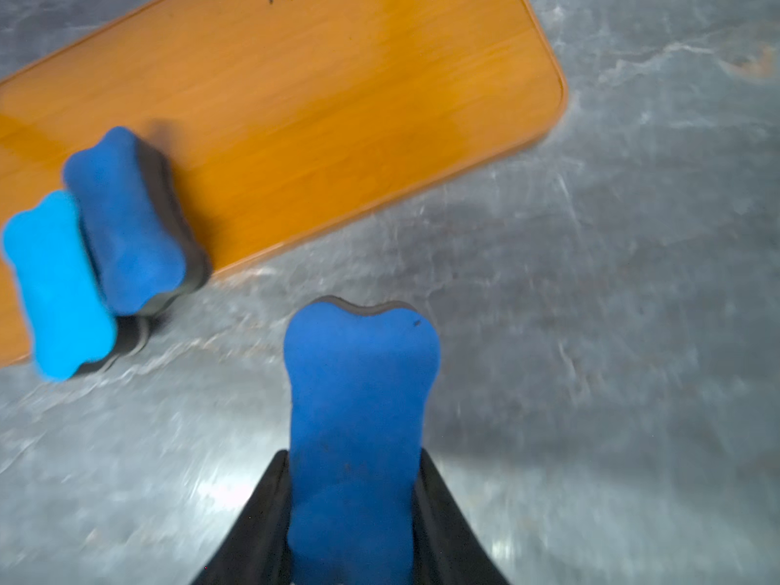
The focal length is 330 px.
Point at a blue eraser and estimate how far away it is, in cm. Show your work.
Position in the image: (72, 323)
Edges: (31, 209), (83, 364)
Span in the image = √((83 − 31)² + (364 − 209)²) = 163 px
Actual span ≈ 6.6 cm
Depth = focal length × actual span ÷ span in the image = 330 × 6.6 ÷ 163 = 13.4 cm
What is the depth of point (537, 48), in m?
0.142
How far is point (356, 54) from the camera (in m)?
0.152
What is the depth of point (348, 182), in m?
0.147
